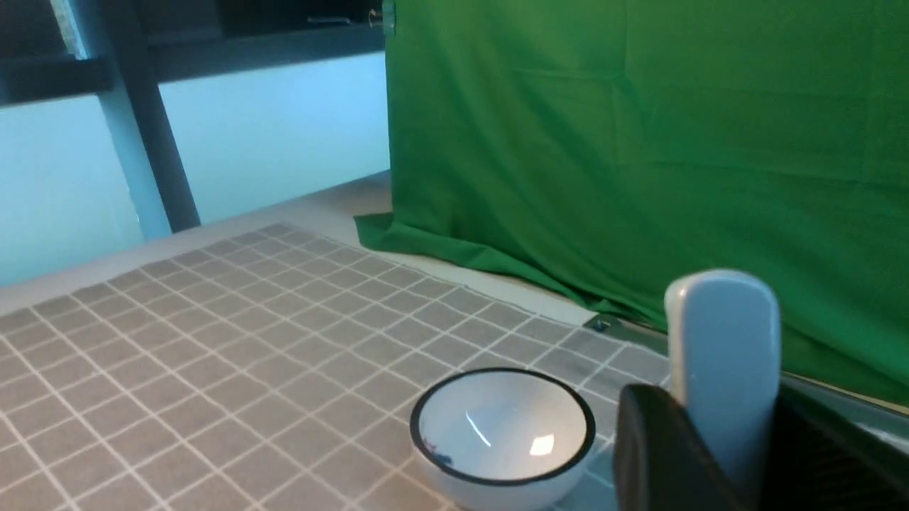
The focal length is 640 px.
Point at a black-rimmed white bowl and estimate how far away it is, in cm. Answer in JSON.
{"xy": [503, 426], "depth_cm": 43.3}
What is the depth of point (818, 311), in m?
0.499
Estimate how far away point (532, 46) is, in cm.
59.9
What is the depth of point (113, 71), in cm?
127.1
